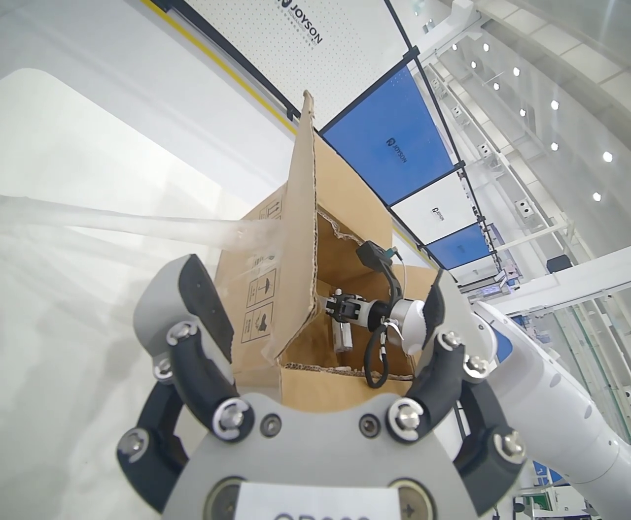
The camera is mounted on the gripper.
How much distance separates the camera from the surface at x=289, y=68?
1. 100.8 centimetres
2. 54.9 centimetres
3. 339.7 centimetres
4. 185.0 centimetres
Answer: 4
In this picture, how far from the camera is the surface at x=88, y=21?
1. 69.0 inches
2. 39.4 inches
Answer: 2
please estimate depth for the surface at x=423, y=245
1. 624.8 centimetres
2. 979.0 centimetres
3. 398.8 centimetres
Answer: 3
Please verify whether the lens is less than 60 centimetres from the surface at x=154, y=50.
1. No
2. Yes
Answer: 1
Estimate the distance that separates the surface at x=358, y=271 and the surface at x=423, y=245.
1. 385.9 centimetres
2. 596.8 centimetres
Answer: 1
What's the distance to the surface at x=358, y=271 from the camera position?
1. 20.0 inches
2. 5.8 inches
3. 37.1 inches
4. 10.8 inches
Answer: 1
